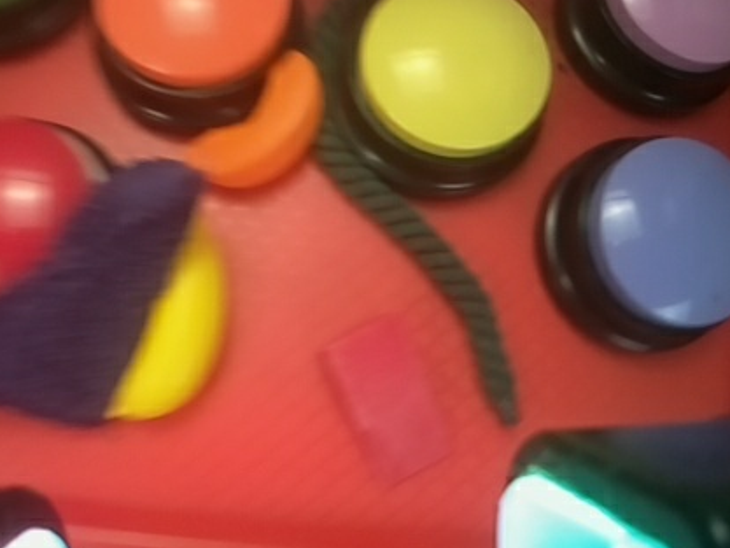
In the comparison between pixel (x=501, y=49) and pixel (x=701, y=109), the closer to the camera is pixel (x=501, y=49).
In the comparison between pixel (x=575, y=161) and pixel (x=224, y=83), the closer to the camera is pixel (x=224, y=83).
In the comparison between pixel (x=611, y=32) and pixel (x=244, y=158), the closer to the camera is pixel (x=244, y=158).
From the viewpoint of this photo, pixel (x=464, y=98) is 217 mm away.
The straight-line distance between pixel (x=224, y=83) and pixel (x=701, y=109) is 212 mm.
